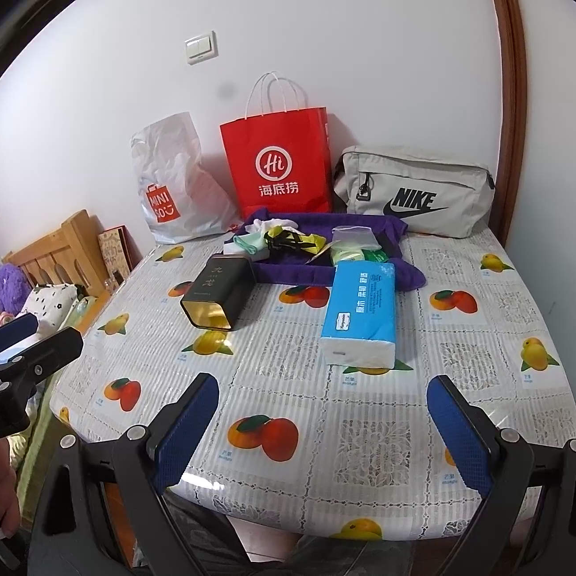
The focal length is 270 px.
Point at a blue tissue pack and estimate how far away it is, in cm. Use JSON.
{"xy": [358, 336], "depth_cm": 30.8}
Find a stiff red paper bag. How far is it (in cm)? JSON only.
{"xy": [277, 153], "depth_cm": 54.4}
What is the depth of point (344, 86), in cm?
51.9
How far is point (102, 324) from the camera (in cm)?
43.8
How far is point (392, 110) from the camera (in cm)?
55.1
